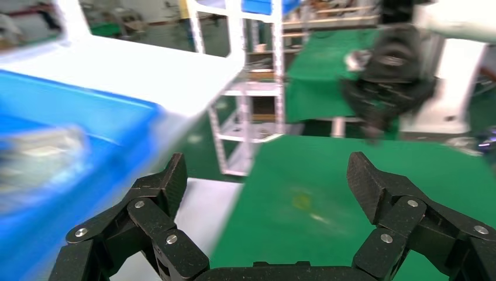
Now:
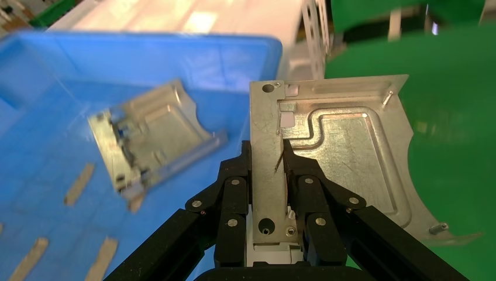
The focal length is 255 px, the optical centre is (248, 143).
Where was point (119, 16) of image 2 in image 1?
[52, 69]
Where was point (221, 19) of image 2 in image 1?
[140, 94]
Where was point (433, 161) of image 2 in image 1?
[302, 252]
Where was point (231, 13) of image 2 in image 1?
[151, 91]
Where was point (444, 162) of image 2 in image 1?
[310, 255]
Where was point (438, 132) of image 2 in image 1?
[312, 225]
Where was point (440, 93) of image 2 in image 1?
[323, 192]
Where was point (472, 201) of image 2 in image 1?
out of view
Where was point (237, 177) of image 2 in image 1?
on the gripper
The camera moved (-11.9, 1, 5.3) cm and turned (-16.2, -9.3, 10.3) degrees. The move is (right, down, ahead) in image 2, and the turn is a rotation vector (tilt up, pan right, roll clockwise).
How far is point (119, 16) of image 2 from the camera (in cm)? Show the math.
Match in image 1: (52, 69)
Lens distortion: small
With the camera's turn undone = (52, 69) rotated by (16.2, 9.3, -10.3) degrees = (79, 30)
Shift in x = 79 - 119 = -40 px
Pixels from centre = 79 - 248 = -169 px
Depth = (focal length * move right - pixels from centre * move ahead) / shift = (255 * (-11.9) - (-169) * 5.3) / (-40) = (-3034.5 - (-895.7)) / (-40) = -2138.8 / (-40) = 53.5 cm
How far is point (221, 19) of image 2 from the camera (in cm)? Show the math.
Match in image 1: (140, 94)
Lens distortion: small
With the camera's turn undone = (140, 94) rotated by (16.2, 9.3, -10.3) degrees = (165, 36)
Shift in x = 165 - 221 = -56 px
Pixels from centre = 165 - 248 = -83 px
Depth = (focal length * move right - pixels from centre * move ahead) / shift = (255 * (-11.9) - (-83) * 5.3) / (-56) = (-3034.5 - (-439.9)) / (-56) = -2594.6 / (-56) = 46.3 cm
